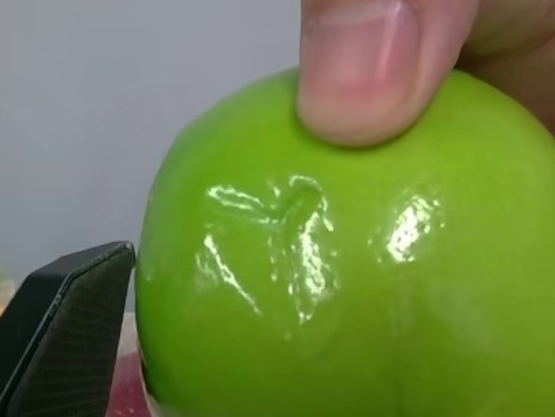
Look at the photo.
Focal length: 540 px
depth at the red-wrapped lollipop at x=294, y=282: no red-wrapped lollipop in view
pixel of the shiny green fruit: x=371, y=312
